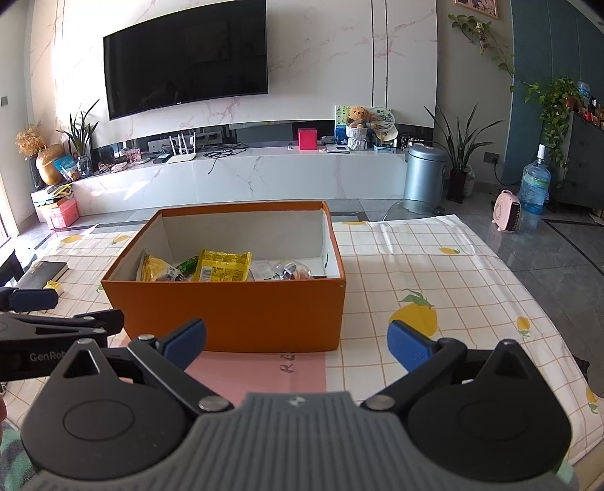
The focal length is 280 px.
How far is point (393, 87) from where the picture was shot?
5.362 feet

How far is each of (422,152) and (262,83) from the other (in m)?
1.07

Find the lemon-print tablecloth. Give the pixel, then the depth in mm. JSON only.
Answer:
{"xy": [434, 272], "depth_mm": 484}

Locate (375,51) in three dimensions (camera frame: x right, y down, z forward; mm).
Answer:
(506, -1364, 1492)

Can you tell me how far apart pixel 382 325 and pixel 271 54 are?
182.8 centimetres

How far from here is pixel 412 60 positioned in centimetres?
150.7

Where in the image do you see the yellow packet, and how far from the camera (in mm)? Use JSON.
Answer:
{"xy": [225, 264], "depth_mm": 420}

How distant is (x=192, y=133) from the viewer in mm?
1785

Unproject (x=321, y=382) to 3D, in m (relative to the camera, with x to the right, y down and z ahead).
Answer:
(0.025, 0.150, 0.312)

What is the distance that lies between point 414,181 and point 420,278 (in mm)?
1307

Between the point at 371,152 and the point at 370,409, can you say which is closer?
the point at 370,409

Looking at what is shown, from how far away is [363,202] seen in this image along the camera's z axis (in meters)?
1.78

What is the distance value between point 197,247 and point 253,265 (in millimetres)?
111

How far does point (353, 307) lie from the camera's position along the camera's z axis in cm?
41.8

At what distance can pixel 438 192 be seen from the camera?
62.04 inches

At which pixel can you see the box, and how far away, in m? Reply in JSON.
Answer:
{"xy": [234, 314], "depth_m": 0.309}

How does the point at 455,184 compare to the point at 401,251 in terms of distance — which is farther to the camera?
the point at 455,184

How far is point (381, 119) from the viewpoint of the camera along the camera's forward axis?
67.57 inches

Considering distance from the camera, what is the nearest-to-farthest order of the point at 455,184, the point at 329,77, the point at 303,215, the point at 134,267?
the point at 134,267
the point at 303,215
the point at 329,77
the point at 455,184

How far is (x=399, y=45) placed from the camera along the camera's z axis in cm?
145.1
